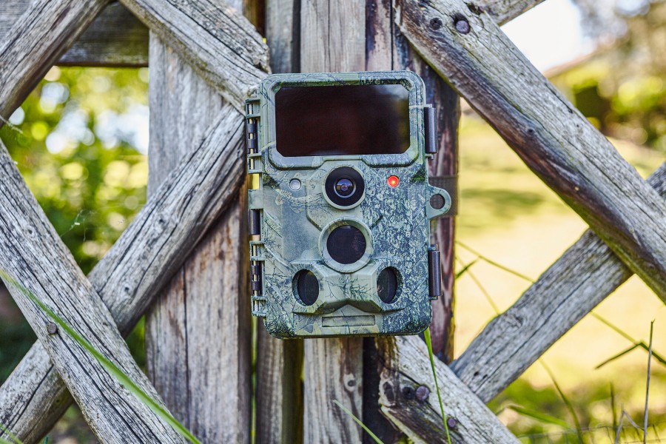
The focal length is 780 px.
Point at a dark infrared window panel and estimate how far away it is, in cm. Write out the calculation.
Position in the image: (342, 120)
Opposite edges: (275, 121), (408, 118)
Size in the image = √((408 − 275)² + (121 − 118)²) = 133 px
Physical size ≈ 6.9 cm
Distance from the camera = focal length × physical size / size in the image = 780 × 6.9 / 133 = 40.5 cm
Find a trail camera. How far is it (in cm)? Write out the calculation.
Position in the image: (343, 204)
Opposite edges: (339, 73), (345, 335)
Size in the image = √((345 − 339)² + (335 − 73)²) = 262 px
Physical size ≈ 13.1 cm
Distance from the camera = focal length × physical size / size in the image = 780 × 13.1 / 262 = 39.0 cm
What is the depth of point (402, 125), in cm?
40.0
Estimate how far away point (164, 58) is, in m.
0.462
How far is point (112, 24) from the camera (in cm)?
48.1
